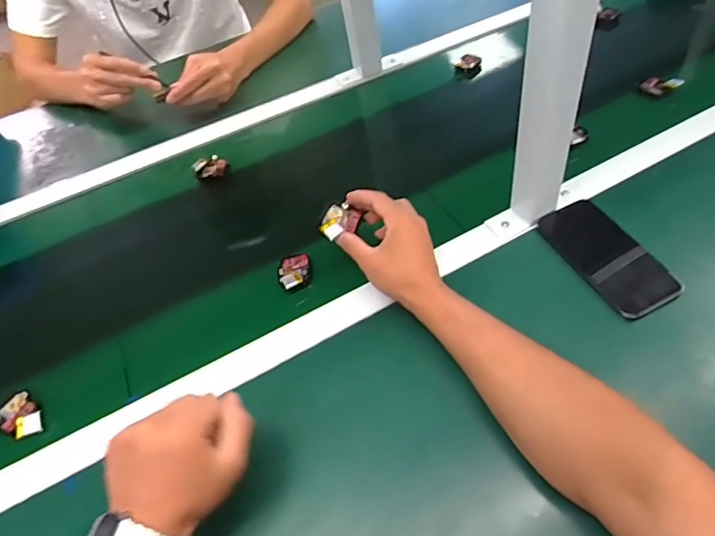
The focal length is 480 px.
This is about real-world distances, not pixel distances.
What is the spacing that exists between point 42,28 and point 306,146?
0.49m

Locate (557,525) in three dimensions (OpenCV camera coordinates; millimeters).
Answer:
(155, 198, 358)

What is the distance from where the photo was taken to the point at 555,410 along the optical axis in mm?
363

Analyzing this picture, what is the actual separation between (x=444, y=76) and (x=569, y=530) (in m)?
0.70

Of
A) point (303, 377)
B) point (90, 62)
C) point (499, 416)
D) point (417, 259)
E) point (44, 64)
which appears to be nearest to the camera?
point (499, 416)

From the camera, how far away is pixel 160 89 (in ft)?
2.58

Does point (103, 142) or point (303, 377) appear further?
point (103, 142)

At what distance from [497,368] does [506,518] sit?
0.12m

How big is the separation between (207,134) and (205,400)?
1.828 ft

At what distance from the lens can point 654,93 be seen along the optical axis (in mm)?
659

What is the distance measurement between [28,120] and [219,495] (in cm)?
103.5

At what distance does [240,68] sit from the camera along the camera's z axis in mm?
854

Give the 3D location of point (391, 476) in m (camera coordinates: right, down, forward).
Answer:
(0.031, 0.186, 0.428)

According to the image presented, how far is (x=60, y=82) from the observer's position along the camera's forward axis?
2.982 ft

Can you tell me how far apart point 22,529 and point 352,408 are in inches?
11.79

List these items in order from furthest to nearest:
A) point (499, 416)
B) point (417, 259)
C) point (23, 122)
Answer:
point (23, 122)
point (417, 259)
point (499, 416)

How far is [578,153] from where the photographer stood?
0.63 m

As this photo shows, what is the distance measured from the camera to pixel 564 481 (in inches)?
14.07

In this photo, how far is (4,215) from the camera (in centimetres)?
74.7

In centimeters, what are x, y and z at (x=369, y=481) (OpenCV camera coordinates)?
(1.1, 19.1, 43.2)

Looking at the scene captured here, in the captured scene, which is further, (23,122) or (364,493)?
(23,122)

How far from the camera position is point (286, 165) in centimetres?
106.7

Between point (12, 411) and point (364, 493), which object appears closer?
point (364, 493)
